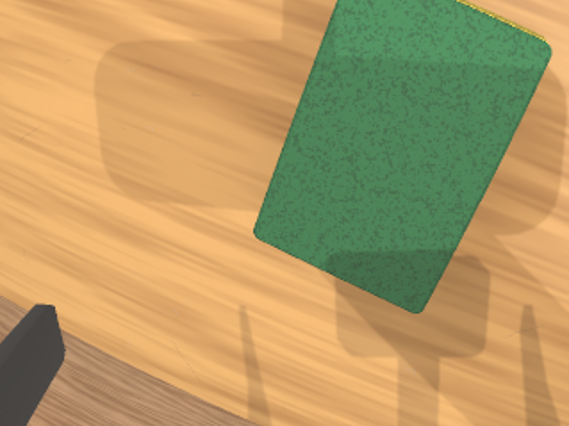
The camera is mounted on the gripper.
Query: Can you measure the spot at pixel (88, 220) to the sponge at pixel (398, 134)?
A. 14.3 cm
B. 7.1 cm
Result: A
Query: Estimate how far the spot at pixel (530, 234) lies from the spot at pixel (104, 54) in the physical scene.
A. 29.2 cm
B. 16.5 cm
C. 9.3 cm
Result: B
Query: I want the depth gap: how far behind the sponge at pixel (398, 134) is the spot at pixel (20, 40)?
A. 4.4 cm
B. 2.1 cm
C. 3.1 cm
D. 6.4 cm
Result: D
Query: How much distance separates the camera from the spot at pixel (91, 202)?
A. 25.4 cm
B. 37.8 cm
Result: A
